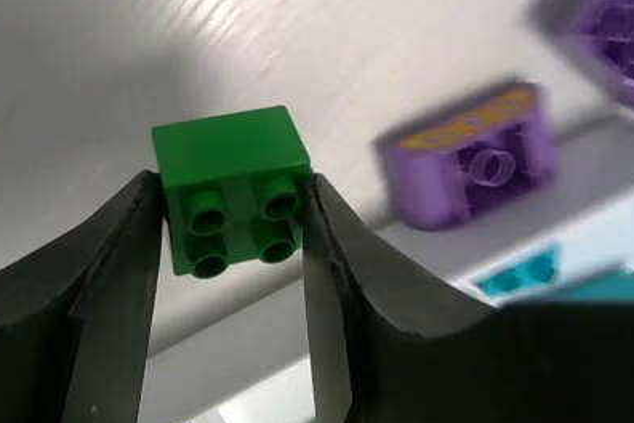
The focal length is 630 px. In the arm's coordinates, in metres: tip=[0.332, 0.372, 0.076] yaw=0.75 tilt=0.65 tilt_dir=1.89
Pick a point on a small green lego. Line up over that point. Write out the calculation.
Small green lego: at (231, 189)
Where the gripper would land: (233, 188)
Offset right in the picture: about -0.004 m
Offset up in the picture: about 0.005 m
Picture right, in the arm's axes = (cos(yaw), sin(yaw)) = (cos(0.75), sin(0.75)) = (0.732, 0.682)
Picture up, in the arm's axes = (-sin(yaw), cos(yaw)) = (-0.682, 0.732)
Move = offset right * picture right + offset up * picture up = -0.004 * (0.732, 0.682) + 0.005 * (-0.682, 0.732) = (-0.006, 0.001) m
New position = tip + move = (0.332, 0.372) + (-0.006, 0.001) = (0.326, 0.373) m
Distance to move = sqrt((-0.006)^2 + 0.001^2) = 0.006 m
Already lined up (within 0.02 m)? 0.006 < 0.02, so yes
